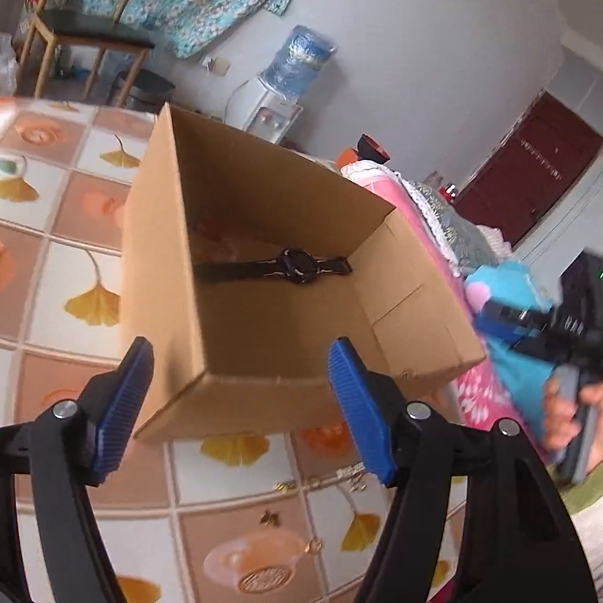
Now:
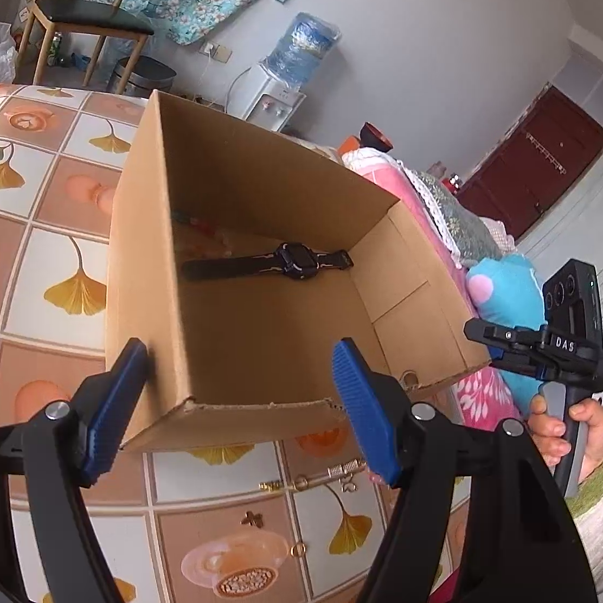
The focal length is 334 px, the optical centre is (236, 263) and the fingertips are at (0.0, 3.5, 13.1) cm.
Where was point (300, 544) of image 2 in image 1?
[315, 541]
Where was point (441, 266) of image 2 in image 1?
[439, 274]
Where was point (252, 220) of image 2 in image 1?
[256, 227]
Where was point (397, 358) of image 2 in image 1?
[395, 357]
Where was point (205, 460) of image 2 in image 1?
[224, 462]
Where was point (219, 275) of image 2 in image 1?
[225, 279]
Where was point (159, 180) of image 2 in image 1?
[173, 187]
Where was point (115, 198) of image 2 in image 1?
[126, 210]
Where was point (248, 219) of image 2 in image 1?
[253, 226]
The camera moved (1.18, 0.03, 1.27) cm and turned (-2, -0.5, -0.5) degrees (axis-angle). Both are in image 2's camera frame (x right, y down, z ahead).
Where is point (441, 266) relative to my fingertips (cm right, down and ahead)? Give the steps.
Match in image 1: (439, 274)
Lens distortion: too large to triangulate
Depth ≈ 28.8 cm
Right of the camera ≈ 20.4 cm
Down from the camera ≈ 0.3 cm
From the fingertips = (right, down, depth) - fingertips = (20.4, 0.3, 28.8) - (0.0, 3.5, 13.1) = (20.4, -3.2, 15.7) cm
Is that point where the fingertips would close? no
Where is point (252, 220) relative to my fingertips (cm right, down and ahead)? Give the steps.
Match in image 1: (256, 227)
Lens distortion: small
Corrected for the turn = (256, 227) rotated by (2, 0.5, 0.5) degrees = (259, 215)
Shift in x = 259 - 252 = 7 px, too small to triangulate
Depth ≈ 32.1 cm
Right of the camera = (x - centre x) · depth / focal length = (252 - 236) · 32.1 / 334 = 1.5 cm
Down from the camera = (y - centre y) · depth / focal length = (220 - 263) · 32.1 / 334 = -4.1 cm
From the fingertips = (right, down, depth) - fingertips = (1.5, -4.1, 32.1) - (0.0, 3.5, 13.1) = (1.5, -7.6, 19.0) cm
Is that point where the fingertips would close? no
